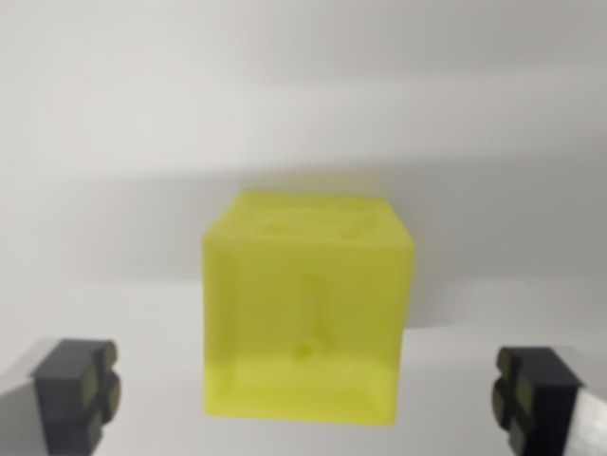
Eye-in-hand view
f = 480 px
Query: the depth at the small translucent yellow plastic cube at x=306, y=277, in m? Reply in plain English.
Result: From the lens, the small translucent yellow plastic cube at x=306, y=277 is about 0.124 m away.
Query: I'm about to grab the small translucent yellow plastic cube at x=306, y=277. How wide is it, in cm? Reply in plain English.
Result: In reality, the small translucent yellow plastic cube at x=306, y=277 is 5.3 cm wide.
